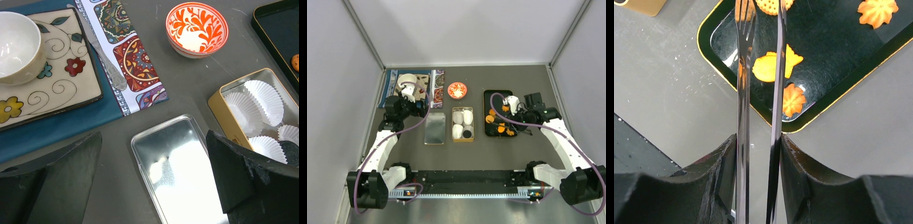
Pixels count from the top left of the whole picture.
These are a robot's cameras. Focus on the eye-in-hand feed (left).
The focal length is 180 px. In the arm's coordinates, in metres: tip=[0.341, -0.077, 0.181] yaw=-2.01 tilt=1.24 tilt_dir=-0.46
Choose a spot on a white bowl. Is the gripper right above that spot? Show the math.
White bowl: at (16, 46)
Spot straight below the gripper: (147, 159)
Gap right in the image: about -0.231 m
Gap up in the image: about 0.181 m
Image right, in the arm's axes = (cos(yaw), sin(yaw)) = (cos(-2.01), sin(-2.01)) = (-0.425, -0.905)
Image up, in the arm's axes = (-sin(yaw), cos(yaw)) = (0.905, -0.425)
Move = gap right * image right + gap up * image up = -0.231 * (-0.425, -0.905) + 0.181 * (0.905, -0.425) = (0.262, 0.132) m
New position = tip + move = (0.341, -0.077) + (0.262, 0.132) = (0.603, 0.055) m
Length of the move = sqrt(0.262^2 + 0.132^2) = 0.293 m
Lined up (within 0.02 m)? 0.293 >= 0.02, so no
